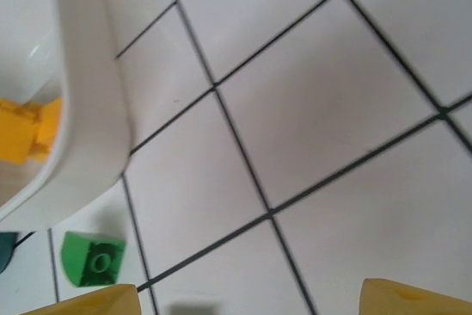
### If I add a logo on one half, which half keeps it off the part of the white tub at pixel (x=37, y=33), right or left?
right

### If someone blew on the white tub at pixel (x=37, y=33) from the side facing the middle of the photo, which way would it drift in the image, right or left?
left

